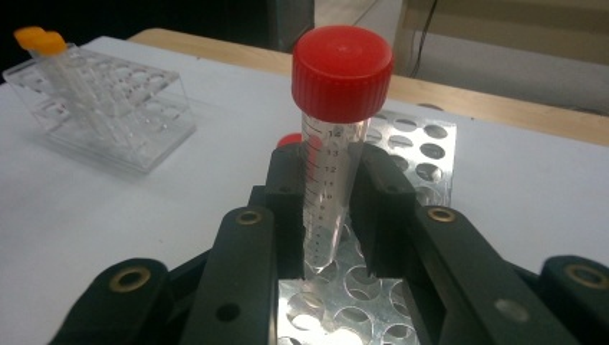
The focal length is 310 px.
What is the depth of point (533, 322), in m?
0.045
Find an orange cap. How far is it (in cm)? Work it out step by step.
Position in the image: (49, 43)
Opposite edges: (49, 32), (49, 55)
Size in pixels = 55 - 32 = 23 px
Physical size ≈ 1.8 cm
Depth = focal length * physical size / size in pixels = 310 * 1.8 / 23 = 24.3 cm
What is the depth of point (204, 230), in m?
0.268
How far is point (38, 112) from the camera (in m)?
0.329
